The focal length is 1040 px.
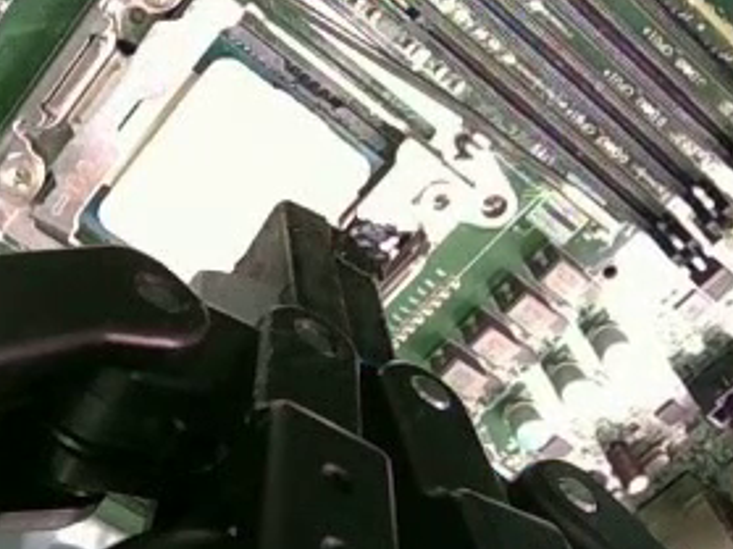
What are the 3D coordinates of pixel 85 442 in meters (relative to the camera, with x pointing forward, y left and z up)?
(0.104, 0.029, -0.017)

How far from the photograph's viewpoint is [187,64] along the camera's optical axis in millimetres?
190

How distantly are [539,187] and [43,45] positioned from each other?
0.339ft

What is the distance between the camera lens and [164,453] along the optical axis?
0.354 ft

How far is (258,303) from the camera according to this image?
0.448 ft

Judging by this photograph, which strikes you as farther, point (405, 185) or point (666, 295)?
point (666, 295)

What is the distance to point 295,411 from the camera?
10.0 centimetres

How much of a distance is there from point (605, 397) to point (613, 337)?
0.067ft

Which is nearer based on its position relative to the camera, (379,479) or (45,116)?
(379,479)

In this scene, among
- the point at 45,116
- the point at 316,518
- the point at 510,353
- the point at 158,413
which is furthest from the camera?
the point at 510,353

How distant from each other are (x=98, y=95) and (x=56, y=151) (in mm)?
14

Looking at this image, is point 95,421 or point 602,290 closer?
point 95,421

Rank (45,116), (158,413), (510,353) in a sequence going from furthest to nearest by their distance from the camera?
(510,353) → (45,116) → (158,413)

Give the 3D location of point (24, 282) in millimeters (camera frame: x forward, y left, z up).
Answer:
(98, 33, -1)

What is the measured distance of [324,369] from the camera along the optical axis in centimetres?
11.7

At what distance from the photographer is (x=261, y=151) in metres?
0.20

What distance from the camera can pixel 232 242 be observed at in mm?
208

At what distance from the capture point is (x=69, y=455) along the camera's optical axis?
0.10 m

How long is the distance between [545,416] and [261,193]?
0.09m

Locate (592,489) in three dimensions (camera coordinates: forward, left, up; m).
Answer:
(0.123, -0.026, -0.025)

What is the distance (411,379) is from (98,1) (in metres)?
0.10

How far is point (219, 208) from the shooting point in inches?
8.00
